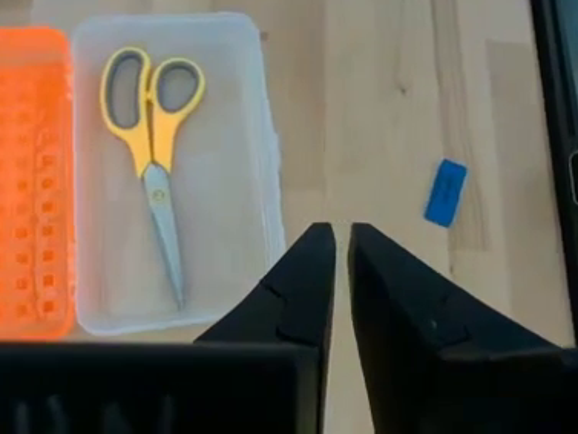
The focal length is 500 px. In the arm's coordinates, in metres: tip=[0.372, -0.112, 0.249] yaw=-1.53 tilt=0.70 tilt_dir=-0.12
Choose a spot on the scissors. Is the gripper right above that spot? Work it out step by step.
Scissors: pixel (149, 95)
Going straight down, the gripper lands at: (265, 310)
Error right in the picture ~ -0.090 m
Error up in the picture ~ 0.150 m
Picture right, in the arm's axes = (cos(yaw), sin(yaw)) = (cos(-1.53), sin(-1.53)) = (0.041, -0.999)
Picture up, in the arm's axes = (-sin(yaw), cos(yaw)) = (0.999, 0.041)
Move = error right * picture right + error up * picture up = -0.090 * (0.041, -0.999) + 0.150 * (0.999, 0.041) = (0.146, 0.096) m
Goal = tip + move = (0.372, -0.112) + (0.146, 0.096) = (0.518, -0.016) m
Distance to move = sqrt(0.146**2 + 0.096**2) = 0.175 m
Lined up (within 0.02 m)? 0.175 >= 0.02, so no
